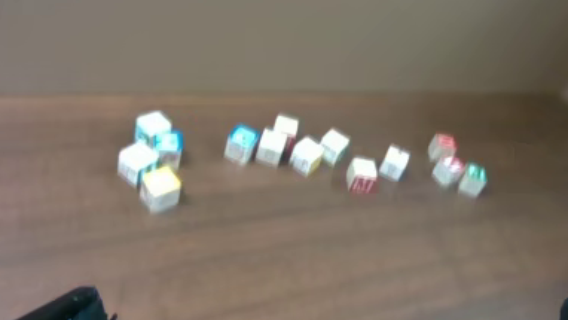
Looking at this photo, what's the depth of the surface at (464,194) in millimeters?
680
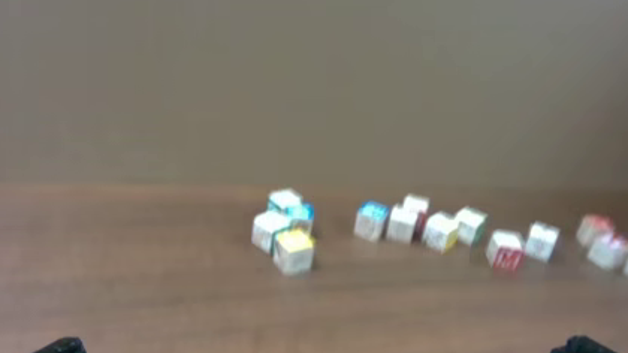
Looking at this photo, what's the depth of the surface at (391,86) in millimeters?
656
